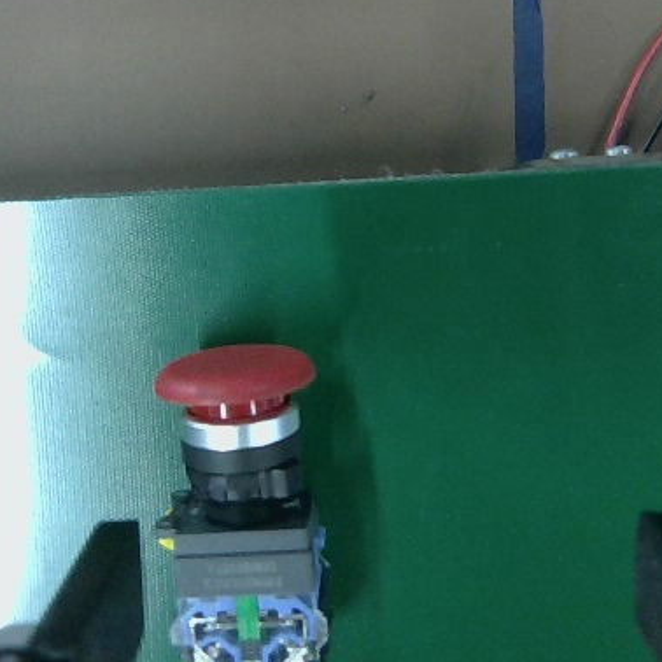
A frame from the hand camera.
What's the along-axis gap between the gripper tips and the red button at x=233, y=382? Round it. 0.04 metres
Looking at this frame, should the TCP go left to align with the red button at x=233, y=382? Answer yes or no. Yes
